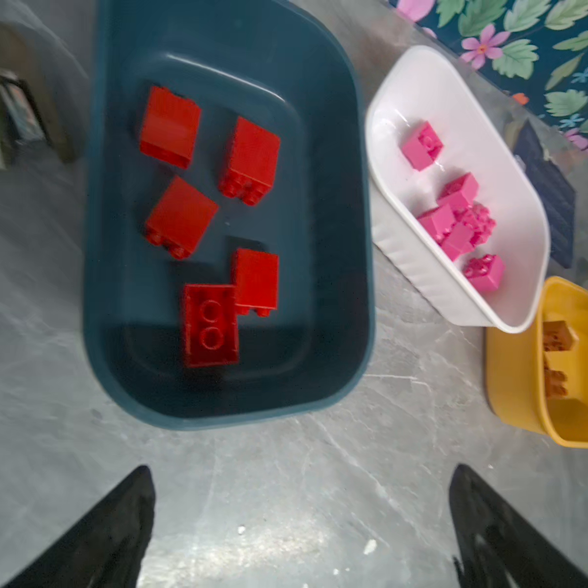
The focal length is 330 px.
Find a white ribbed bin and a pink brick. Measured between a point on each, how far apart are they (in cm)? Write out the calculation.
White ribbed bin: pixel (424, 90), depth ≈ 32.6 cm
Pink brick: pixel (420, 148), depth ≈ 33.3 cm
Gap across the image ≈ 5.1 cm
Depth gap = 33.3 - 32.6 = 0.7 cm
Straight-line distance = √(gap across the image² + depth gap²) = √(5.1² + 0.7²) = 5.1 cm
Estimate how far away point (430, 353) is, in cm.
33.6
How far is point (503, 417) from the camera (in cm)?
36.4
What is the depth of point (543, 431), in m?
0.33
